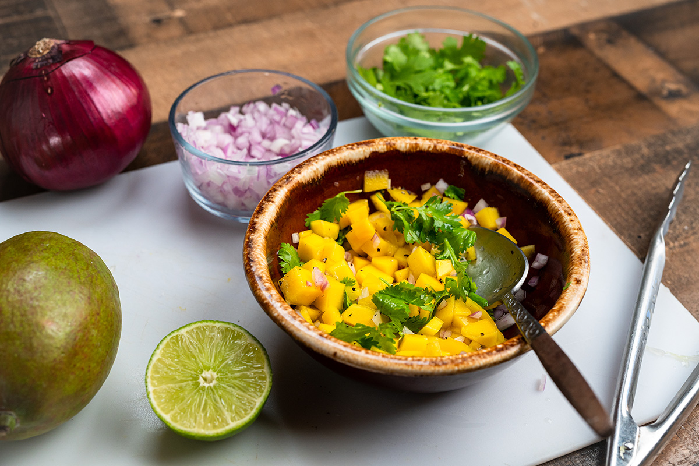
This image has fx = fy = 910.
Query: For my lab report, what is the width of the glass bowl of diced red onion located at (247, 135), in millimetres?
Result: 92
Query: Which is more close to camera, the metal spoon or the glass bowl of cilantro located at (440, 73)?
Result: metal spoon
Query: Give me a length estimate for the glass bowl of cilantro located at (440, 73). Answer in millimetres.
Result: 116
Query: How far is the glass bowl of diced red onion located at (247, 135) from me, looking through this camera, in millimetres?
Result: 511
